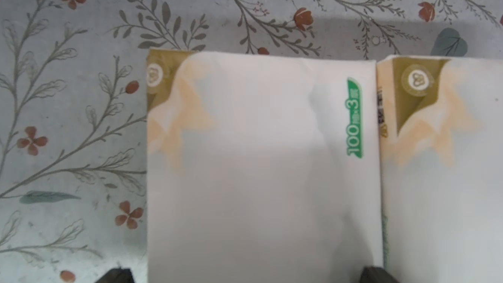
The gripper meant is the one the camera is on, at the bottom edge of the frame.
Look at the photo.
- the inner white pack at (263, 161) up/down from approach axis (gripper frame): up by 42 millimetres
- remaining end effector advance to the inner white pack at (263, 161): 12 millimetres
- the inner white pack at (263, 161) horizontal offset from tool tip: right by 4 millimetres
